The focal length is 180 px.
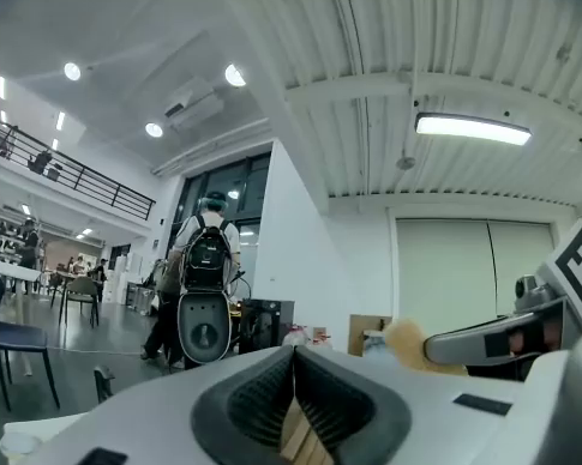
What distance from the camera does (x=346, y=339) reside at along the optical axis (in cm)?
216.5

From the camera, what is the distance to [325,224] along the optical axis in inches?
112.22

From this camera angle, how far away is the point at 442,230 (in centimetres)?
227.5

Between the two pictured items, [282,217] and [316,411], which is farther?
[282,217]

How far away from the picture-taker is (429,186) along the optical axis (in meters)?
2.271

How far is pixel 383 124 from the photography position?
1545 millimetres

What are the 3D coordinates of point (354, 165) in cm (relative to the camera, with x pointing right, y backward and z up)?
(78.9, -218.7, 84.9)

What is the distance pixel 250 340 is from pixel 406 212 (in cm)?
280.6

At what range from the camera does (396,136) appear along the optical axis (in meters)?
1.630

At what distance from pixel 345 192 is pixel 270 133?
8.038 feet

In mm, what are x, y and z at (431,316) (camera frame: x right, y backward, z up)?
(1958, -1954, -1100)

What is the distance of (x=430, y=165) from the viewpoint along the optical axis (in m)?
1.913

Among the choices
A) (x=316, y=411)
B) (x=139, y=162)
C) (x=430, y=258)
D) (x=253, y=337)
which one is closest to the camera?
(x=316, y=411)

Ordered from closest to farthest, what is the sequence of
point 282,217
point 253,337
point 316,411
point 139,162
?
point 316,411 → point 253,337 → point 282,217 → point 139,162

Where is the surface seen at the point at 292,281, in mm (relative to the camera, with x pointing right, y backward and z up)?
(20, -2719, -750)

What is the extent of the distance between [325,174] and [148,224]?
203.11 inches

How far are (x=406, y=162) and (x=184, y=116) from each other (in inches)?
184.46

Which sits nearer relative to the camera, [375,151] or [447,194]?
[375,151]

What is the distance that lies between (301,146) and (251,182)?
273.8 cm

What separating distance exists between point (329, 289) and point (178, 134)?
518.4 cm

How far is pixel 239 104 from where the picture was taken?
369.9 cm

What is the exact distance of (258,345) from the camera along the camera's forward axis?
1.835m
